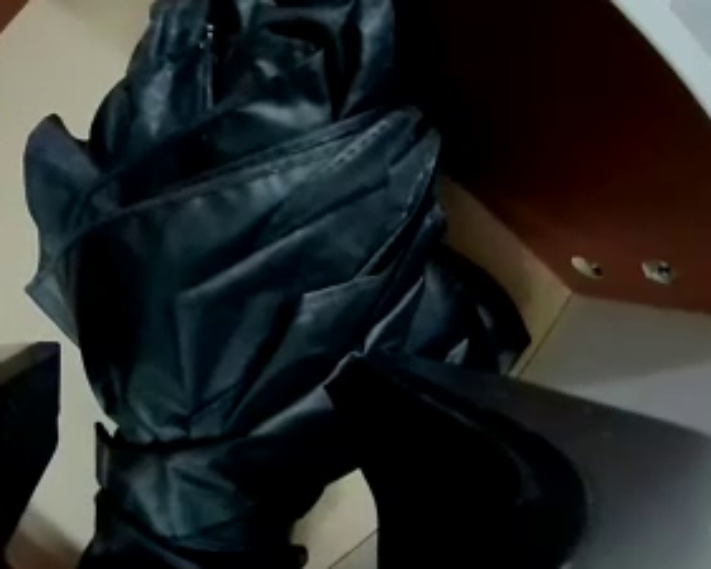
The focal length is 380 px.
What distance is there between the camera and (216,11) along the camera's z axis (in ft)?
0.21

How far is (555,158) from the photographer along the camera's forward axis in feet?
0.35

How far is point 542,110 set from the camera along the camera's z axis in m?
0.09

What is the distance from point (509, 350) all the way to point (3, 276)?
0.20 metres

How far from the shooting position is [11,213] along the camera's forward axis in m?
0.11

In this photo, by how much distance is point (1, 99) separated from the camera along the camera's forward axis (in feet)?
0.33

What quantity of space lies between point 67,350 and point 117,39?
0.13 meters

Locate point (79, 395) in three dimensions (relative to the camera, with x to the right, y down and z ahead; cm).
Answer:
(-10.2, 5.1, 12.7)

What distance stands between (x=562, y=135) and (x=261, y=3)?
8.2 cm

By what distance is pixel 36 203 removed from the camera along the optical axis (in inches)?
2.90

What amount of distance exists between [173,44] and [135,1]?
8.7 centimetres

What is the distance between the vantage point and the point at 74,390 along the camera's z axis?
127 millimetres

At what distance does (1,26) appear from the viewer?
0.09 metres

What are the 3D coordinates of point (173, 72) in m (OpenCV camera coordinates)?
(-0.037, -0.045, 0.066)

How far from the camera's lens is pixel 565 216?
0.13 meters

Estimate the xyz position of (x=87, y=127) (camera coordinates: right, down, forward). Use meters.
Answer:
(-0.100, -0.057, 0.112)
